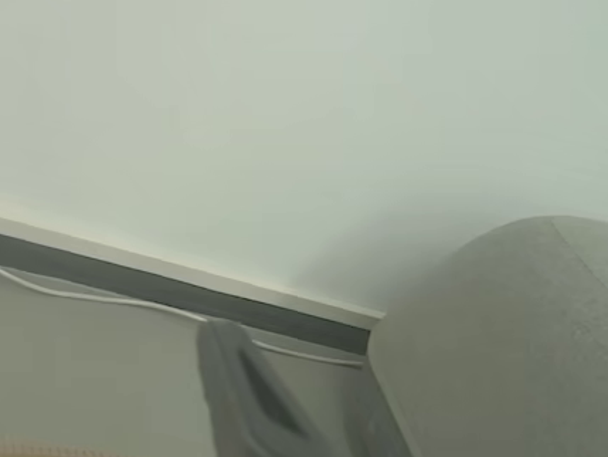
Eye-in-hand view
Seen from the camera, pixel 114,307 lies at a depth of 32.4 inches.
The distance separating pixel 114,307 and pixel 380,149 is roughly 13.8 inches.
The camera sees pixel 277,119 at a depth of 30.0 inches.
In camera coordinates, pixel 207,108 has a depth of 28.7 inches.
In this photo, of pixel 537,281 and pixel 353,372, the more distant one is pixel 353,372.
Seen from the camera, pixel 380,149 lies at a depth of 32.3 inches.
The camera is separated from pixel 64,236 by 30.4 inches.
The Euclidean distance from pixel 353,372 to pixel 207,108 measures 17.3 inches.
